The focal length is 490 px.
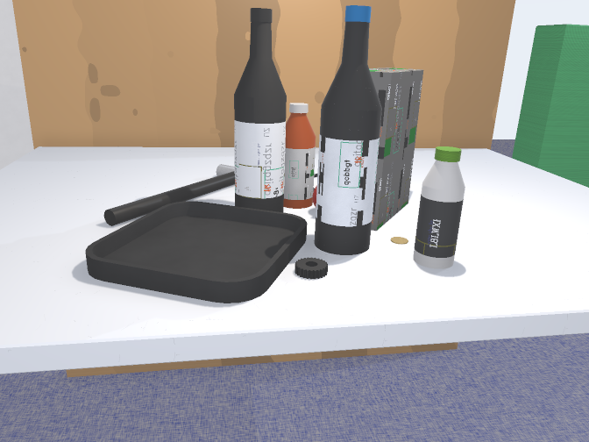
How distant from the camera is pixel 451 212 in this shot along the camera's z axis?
0.584m

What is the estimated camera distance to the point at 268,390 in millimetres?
1401

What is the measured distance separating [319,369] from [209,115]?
81.9 centimetres

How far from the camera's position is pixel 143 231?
0.676 meters

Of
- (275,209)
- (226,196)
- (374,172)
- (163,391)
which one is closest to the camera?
(374,172)

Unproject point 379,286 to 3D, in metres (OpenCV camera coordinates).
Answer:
(0.097, 0.075, 0.559)

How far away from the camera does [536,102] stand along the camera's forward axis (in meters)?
1.740

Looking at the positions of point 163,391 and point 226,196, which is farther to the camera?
point 163,391

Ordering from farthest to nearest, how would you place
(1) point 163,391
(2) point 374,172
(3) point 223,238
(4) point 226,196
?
(1) point 163,391 → (4) point 226,196 → (3) point 223,238 → (2) point 374,172

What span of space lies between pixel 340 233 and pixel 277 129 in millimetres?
185

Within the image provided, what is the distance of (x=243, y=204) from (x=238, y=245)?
0.103 metres

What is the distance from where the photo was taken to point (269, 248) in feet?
2.114

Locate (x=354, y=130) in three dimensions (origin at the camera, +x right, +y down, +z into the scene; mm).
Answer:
(72, -108, 585)

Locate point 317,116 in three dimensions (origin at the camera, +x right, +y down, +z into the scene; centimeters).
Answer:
(6.1, -27.6, 128.9)

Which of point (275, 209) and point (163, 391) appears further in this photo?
point (163, 391)

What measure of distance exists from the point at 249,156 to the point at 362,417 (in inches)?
35.28

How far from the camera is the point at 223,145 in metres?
1.276

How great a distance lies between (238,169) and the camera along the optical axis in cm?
72.7

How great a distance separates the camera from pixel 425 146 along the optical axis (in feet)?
4.479

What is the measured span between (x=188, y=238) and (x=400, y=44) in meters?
0.870

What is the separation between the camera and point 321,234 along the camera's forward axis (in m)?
0.646

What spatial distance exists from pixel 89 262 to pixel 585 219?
763 millimetres
